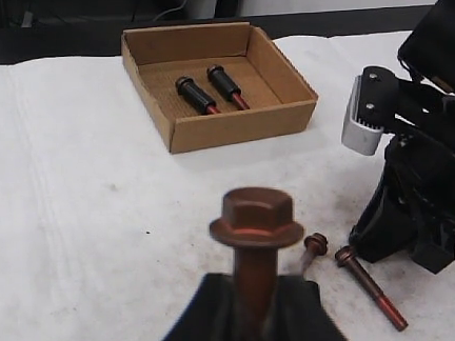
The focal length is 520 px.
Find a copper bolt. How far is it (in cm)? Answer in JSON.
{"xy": [344, 257], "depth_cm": 41.5}
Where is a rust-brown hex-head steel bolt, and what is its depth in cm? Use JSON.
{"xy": [256, 225], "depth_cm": 10.5}
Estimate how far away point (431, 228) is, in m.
0.348
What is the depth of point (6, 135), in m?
0.455
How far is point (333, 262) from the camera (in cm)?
42.5
